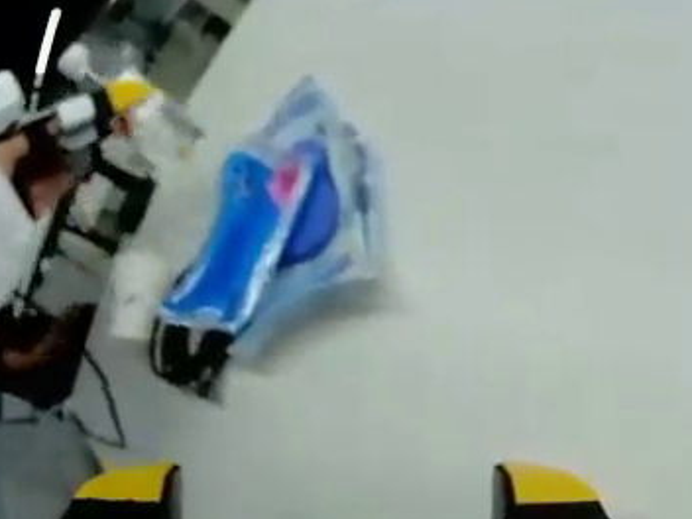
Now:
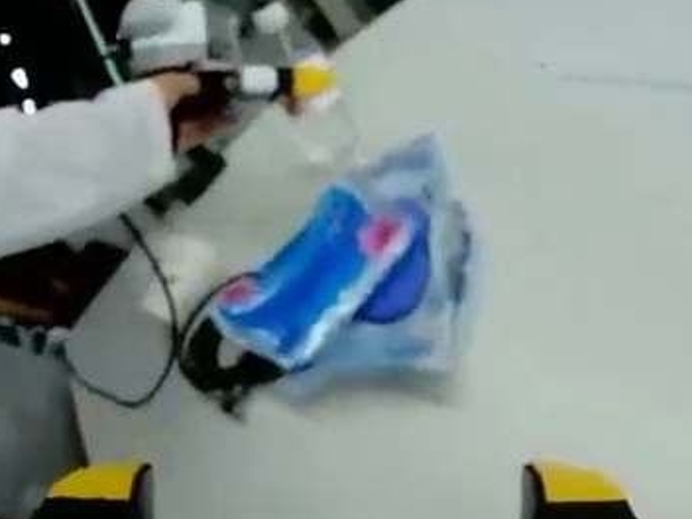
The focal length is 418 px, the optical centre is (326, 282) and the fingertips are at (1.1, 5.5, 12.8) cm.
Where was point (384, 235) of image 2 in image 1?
[288, 181]
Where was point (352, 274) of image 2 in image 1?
[269, 226]
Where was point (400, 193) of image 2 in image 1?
[296, 139]
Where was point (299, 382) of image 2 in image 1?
[250, 340]
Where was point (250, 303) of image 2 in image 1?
[186, 287]
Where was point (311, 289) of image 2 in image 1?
[237, 254]
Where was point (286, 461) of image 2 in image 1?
[261, 420]
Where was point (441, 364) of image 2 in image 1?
[363, 272]
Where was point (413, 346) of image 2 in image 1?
[335, 266]
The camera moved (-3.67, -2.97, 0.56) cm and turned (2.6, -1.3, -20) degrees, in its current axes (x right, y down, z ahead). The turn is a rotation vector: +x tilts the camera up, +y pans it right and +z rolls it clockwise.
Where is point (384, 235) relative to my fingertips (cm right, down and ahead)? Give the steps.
Same point in image 1: (288, 181)
Lens distortion: small
With the camera's turn undone = (288, 181) rotated by (-2.6, 1.3, 20) degrees = (331, 195)
Shift in x = 331 − 384 = -53 px
Pixels from centre = 331 − 326 = 5 px
Depth = (focal length × move right − pixels from centre × move ahead) / shift = (418 × (-3.67) − 5 × 0.56) / (-53) = (-1534.06 − 2.8) / (-53) = -1536.86 / (-53) = 29.0 cm
Right of the camera = (x − centre x) × depth / focal length = (384 − 326) × 29.0 / 418 = 4.0 cm
Down from the camera = (y − centre y) × depth / focal length = (235 − 282) × 29.0 / 418 = -3.3 cm
From the fingertips = (right, down, depth) − fingertips = (4.0, -3.3, 29.0) − (1.1, 5.5, 12.8) = (2.9, -8.8, 16.2) cm
Would the fingertips close on that exact spot? no
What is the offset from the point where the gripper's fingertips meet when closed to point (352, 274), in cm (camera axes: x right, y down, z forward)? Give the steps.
Same point in image 1: (269, 226)
Lens distortion: small
With the camera's turn undone = (269, 226) rotated by (-2.6, 1.3, 20) degrees = (298, 231)
Shift in x = 298 − 352 = -54 px
Pixels from centre = 298 − 326 = -28 px
Depth = (focal length × move right − pixels from centre × move ahead) / shift = (418 × (-3.67) − (-28) × 0.56) / (-54) = (-1534.06 − (-15.68)) / (-54) = -1518.38 / (-54) = 28.1 cm
Right of the camera = (x − centre x) × depth / focal length = (352 − 326) × 28.1 / 418 = 1.7 cm
Down from the camera = (y − centre y) × depth / focal length = (274 − 282) × 28.1 / 418 = -0.5 cm
From the fingertips = (right, down, depth) − fingertips = (1.7, -0.5, 28.1) − (1.1, 5.5, 12.8) = (0.6, -6.0, 15.3) cm
Would the fingertips close on that exact spot? no
